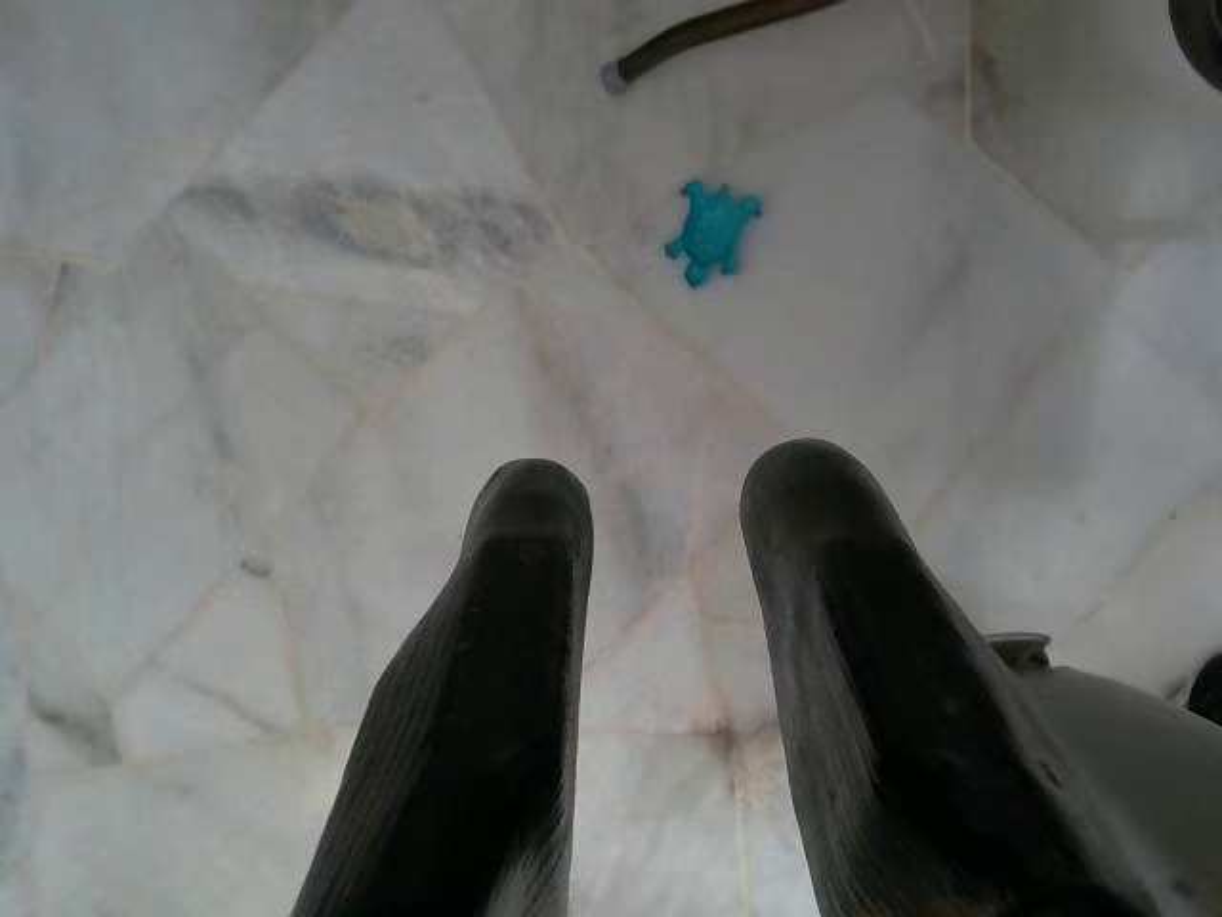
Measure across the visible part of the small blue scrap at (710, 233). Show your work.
True size ~ 9.3 cm
Edges: (691, 287), (727, 186)
Size in the image = sqrt((727 - 691)**2 + (287 - 186)**2) = 107 px
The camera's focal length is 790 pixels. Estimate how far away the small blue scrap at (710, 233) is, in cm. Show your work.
Depth = focal length * true size / size in the image = 790 * 9.3 / 107 = 68.7 cm
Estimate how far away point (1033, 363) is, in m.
0.628
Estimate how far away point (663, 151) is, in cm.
69.2
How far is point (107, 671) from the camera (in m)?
0.784
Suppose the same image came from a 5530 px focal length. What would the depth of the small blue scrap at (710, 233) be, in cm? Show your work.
Depth = focal length * true size / size in the image = 5530 * 9.3 / 107 = 480.6 cm
